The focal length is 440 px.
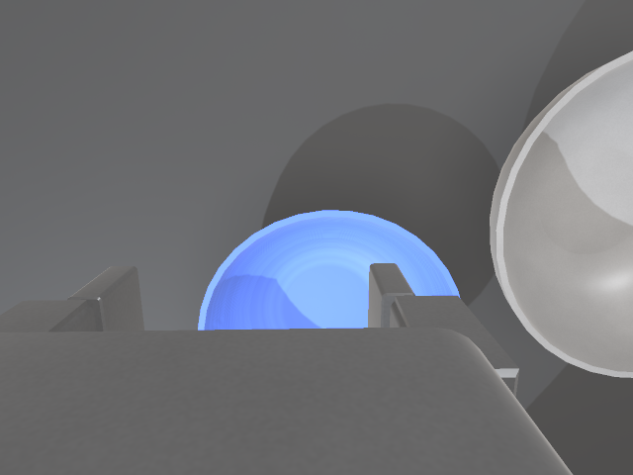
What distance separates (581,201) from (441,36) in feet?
0.38

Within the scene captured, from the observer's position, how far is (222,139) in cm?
23.2

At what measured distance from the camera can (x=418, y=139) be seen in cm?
23.4

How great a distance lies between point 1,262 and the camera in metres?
0.25

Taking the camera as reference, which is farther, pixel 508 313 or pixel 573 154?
pixel 508 313

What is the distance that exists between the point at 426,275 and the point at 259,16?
6.04 inches

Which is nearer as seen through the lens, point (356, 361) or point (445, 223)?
point (356, 361)

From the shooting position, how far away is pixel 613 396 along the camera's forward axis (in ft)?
0.90

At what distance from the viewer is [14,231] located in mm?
243

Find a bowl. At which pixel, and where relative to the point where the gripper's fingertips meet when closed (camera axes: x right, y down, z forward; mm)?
[573,223], offset (158, -28, 115)

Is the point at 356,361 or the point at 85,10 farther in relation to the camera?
the point at 85,10

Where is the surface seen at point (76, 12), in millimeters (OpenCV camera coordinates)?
(-117, -110, 216)

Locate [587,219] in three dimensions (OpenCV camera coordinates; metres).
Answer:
(0.148, -0.010, 0.242)

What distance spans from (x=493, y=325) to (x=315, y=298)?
0.351 ft

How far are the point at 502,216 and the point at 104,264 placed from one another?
208 mm

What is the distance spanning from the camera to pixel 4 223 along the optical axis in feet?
0.79

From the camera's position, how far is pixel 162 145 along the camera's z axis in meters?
0.23

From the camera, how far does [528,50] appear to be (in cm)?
22.4
